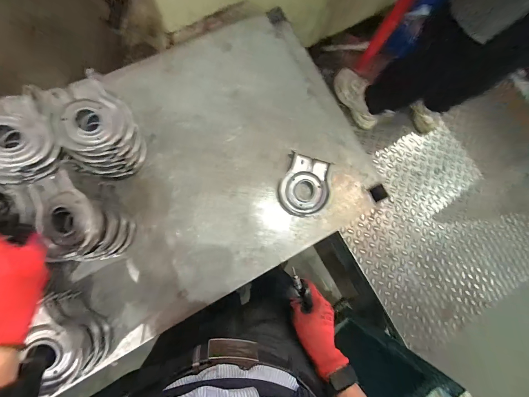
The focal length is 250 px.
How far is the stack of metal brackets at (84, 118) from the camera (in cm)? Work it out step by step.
Edge pixels: (23, 89), (141, 164)
Real size ≈ 24.6 cm
Size in pixels = √((141 − 23)² + (164 − 89)²) = 140 px
Depth = focal length × real size / size in pixels = 250 × 24.6 / 140 = 43.9 cm
